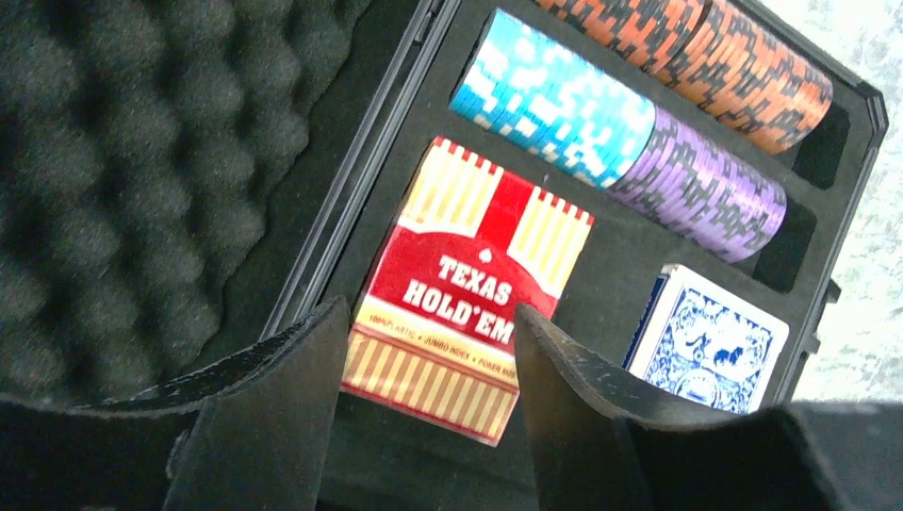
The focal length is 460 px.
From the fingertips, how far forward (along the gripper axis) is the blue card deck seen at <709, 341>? 11 mm
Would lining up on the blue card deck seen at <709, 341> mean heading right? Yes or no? yes
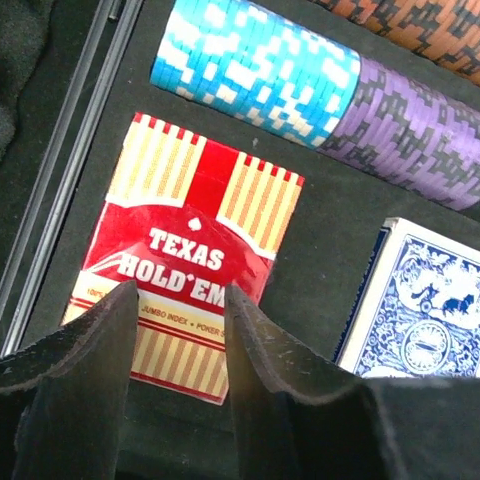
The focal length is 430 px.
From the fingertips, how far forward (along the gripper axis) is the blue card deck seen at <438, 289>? 15 mm
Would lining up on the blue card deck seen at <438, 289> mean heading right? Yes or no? yes
